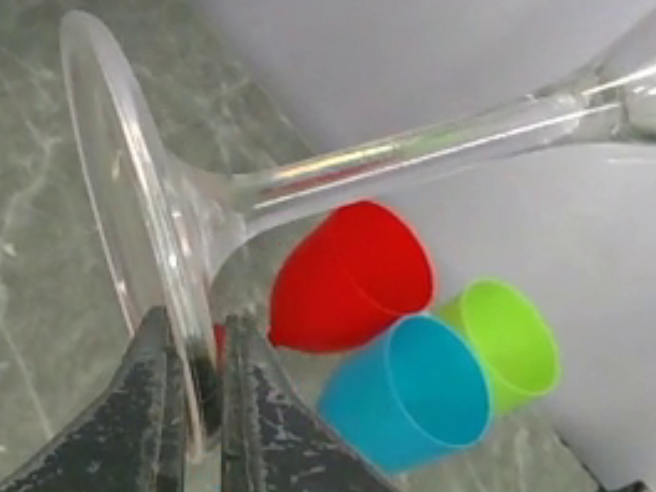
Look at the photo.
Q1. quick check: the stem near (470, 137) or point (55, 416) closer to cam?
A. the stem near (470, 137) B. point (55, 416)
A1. A

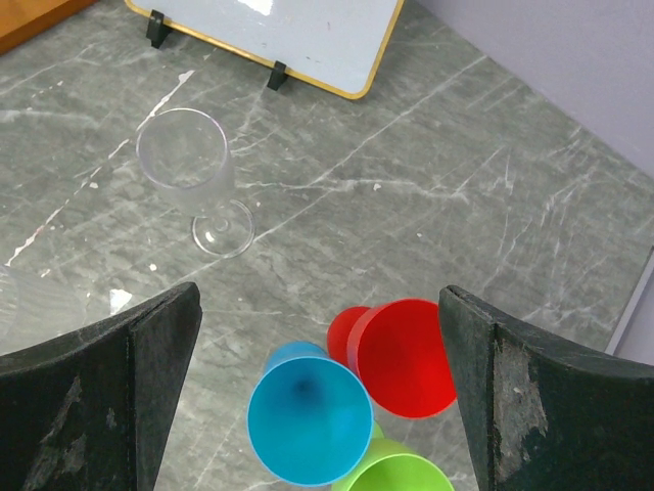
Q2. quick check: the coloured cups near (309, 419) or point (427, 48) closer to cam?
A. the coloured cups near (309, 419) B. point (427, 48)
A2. A

